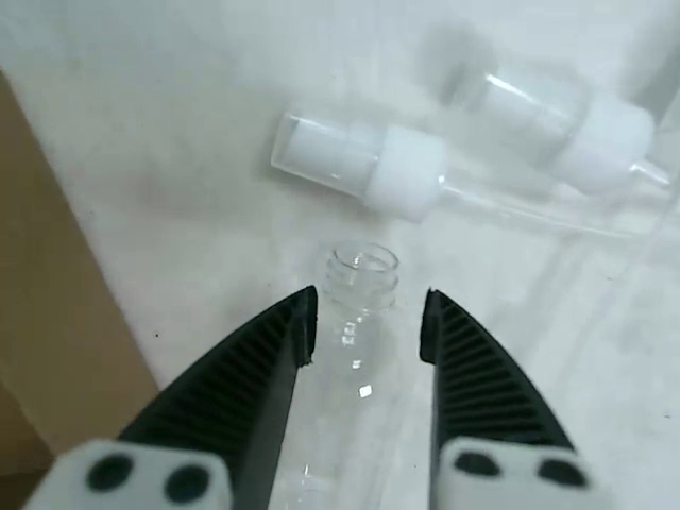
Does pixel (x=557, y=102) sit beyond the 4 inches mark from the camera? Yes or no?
yes

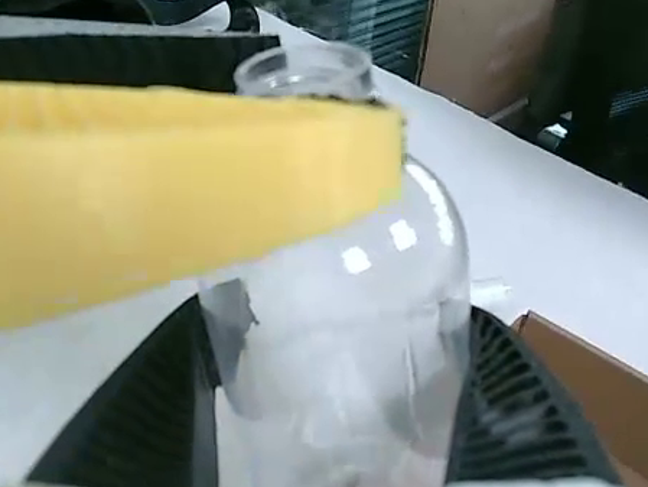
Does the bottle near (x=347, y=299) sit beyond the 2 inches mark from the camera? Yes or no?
yes

